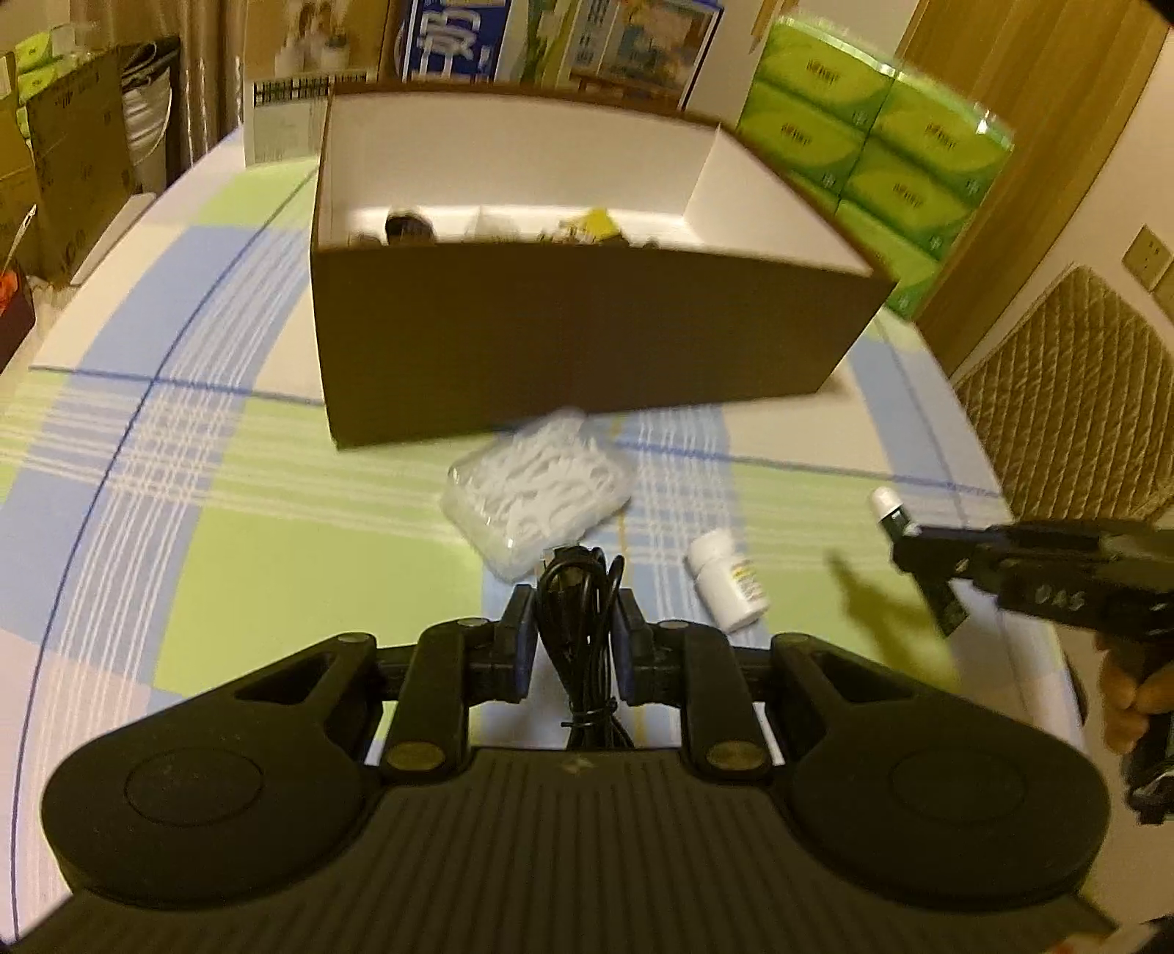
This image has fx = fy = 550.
width check, the white pill bottle vs 4 centimeters: is it wider
Answer: no
What depth would a depth sensor at the camera report for the white pill bottle? A rough figure will do.
Answer: 24 centimeters
